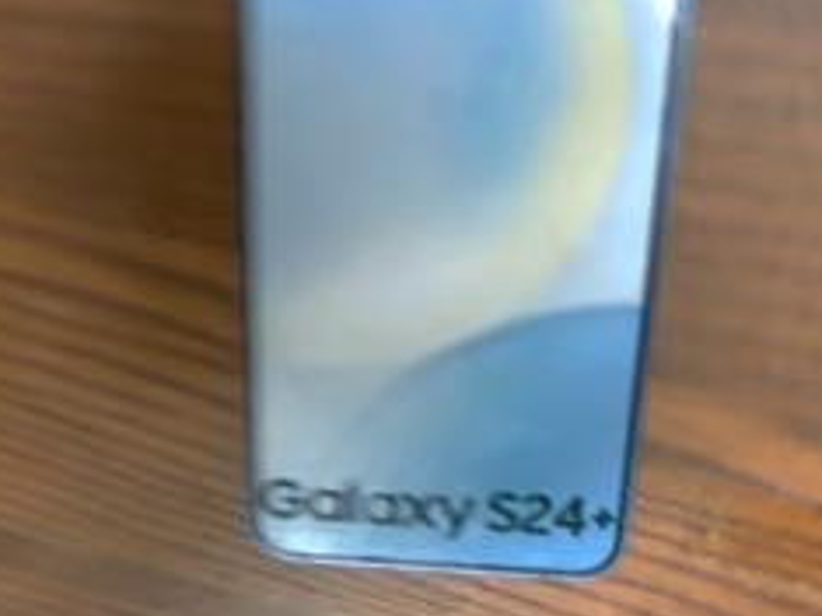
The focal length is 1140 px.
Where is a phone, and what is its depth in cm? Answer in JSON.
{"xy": [473, 166], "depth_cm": 19.9}
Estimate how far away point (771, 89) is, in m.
0.197
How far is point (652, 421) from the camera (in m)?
0.223
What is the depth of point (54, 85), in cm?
21.3
